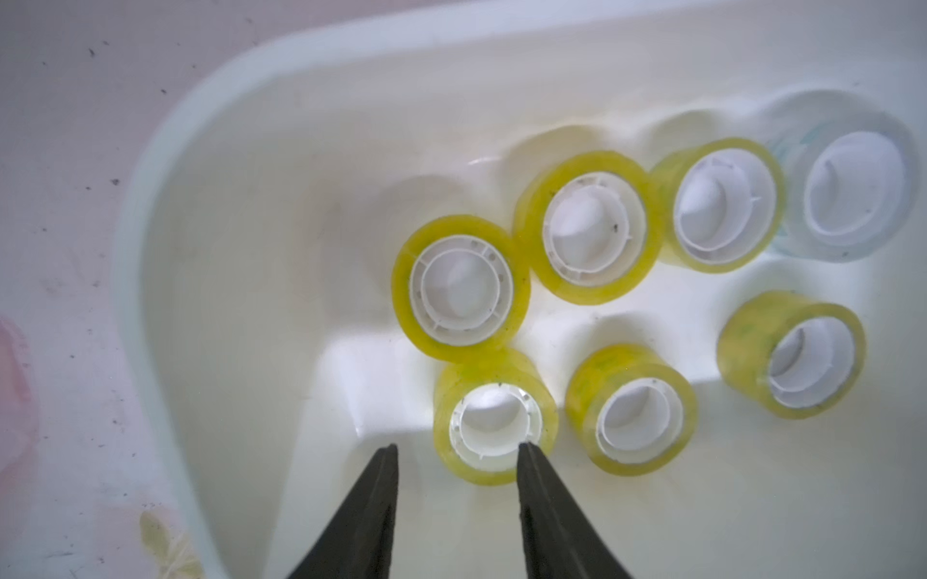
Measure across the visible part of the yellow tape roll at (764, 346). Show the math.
Physical size: about 4.4 cm
Edges: (775, 413), (805, 297)
Size in pixels = sqrt((805 - 775)^2 + (413 - 297)^2) = 120 px
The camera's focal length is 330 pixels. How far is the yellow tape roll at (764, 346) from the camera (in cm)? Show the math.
Depth = focal length * physical size / size in pixels = 330 * 4.4 / 120 = 12.1 cm
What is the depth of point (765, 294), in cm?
13.5
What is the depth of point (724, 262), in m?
0.116
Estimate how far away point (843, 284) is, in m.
0.138
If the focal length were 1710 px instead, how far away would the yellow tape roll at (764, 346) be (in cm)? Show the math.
Depth = focal length * physical size / size in pixels = 1710 * 4.4 / 120 = 62.7 cm
